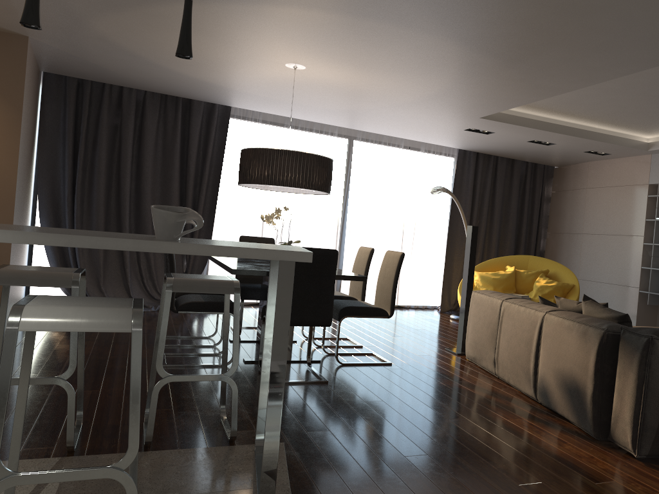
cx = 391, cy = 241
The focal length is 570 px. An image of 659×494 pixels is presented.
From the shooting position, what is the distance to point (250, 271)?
4092 mm

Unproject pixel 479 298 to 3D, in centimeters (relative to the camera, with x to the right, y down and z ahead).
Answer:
(79, 51, 511)

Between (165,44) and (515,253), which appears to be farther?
(515,253)

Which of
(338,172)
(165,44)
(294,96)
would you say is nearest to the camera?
(165,44)

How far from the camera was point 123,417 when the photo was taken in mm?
3021

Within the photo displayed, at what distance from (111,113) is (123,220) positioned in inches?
48.9

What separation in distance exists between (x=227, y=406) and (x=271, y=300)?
3.19 feet

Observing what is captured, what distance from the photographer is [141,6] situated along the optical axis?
3.84 m

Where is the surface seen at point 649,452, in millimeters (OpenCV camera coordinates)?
(1384, 1135, 3041)

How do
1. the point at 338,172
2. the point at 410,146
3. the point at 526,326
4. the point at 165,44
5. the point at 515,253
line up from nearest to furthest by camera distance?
the point at 526,326, the point at 165,44, the point at 338,172, the point at 410,146, the point at 515,253

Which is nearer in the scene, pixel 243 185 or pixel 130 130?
pixel 243 185

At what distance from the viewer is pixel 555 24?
11.6ft

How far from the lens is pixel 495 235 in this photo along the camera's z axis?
358 inches

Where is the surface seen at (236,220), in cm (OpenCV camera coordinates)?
(-205, -27, 747)

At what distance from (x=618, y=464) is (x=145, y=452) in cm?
236

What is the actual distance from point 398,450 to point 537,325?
1.59 metres

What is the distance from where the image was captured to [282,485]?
7.84 feet

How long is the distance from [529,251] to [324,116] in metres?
4.37

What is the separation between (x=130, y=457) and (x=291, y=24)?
312 centimetres

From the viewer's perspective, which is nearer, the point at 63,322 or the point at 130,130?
the point at 63,322

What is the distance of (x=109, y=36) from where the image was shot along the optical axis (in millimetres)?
4568

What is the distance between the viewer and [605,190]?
8.29 m

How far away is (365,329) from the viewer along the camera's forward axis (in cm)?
651
